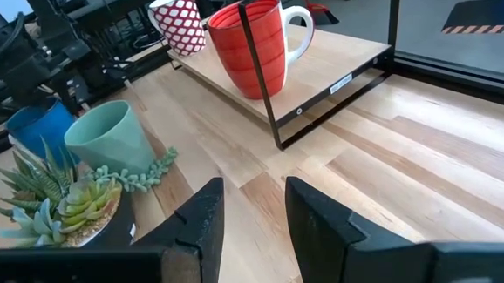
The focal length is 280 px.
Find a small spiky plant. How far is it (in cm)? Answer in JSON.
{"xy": [39, 182], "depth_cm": 27.5}
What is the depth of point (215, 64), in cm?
49.4
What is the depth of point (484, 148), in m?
0.269
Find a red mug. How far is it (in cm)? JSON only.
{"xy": [270, 17], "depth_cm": 29.6}
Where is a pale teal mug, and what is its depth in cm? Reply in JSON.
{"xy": [105, 139], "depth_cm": 32.1}
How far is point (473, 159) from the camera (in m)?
0.263
